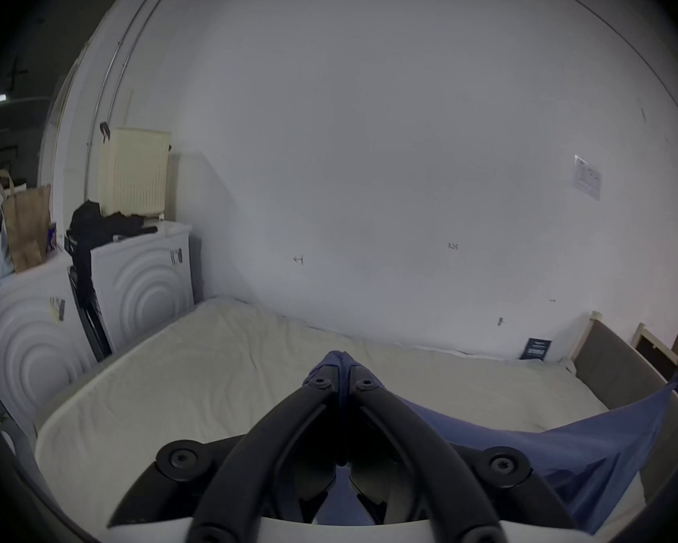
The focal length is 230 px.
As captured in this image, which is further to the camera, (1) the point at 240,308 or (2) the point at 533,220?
(1) the point at 240,308

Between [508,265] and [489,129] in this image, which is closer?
[489,129]

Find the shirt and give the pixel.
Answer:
(586,452)

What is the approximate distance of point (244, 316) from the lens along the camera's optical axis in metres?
0.941

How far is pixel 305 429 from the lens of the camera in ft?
0.202

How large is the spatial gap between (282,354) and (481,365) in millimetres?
838

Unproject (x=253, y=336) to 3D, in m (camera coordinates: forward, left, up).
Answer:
(0.826, 0.334, -0.255)

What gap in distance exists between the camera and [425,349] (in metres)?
0.916

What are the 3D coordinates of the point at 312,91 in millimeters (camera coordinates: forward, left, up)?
(792, 124, 788)

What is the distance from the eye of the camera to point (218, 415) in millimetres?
470

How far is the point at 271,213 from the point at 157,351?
0.752 metres

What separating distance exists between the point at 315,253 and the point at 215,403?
2.321 ft

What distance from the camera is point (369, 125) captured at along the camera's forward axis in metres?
0.790

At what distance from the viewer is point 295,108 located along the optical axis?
833mm

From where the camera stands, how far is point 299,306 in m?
1.090

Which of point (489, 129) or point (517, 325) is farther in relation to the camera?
point (517, 325)

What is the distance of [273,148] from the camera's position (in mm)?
911

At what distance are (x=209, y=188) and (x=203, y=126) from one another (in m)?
0.380

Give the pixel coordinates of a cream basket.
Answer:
[134,171]
